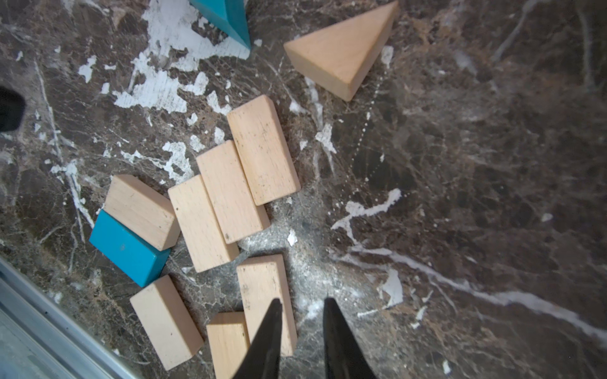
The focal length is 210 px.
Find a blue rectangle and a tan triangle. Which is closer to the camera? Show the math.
Blue rectangle: pixel (136, 257), depth ≈ 16.1 cm
Tan triangle: pixel (334, 56), depth ≈ 10.6 cm
Comparison: 10.6 < 16.1
Closer to the camera: tan triangle
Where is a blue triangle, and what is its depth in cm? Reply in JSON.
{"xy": [228, 19], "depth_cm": 11.8}
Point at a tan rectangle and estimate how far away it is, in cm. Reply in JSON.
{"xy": [159, 307], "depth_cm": 16.0}
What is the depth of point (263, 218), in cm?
14.2
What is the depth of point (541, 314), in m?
0.12
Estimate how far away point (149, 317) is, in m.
0.16
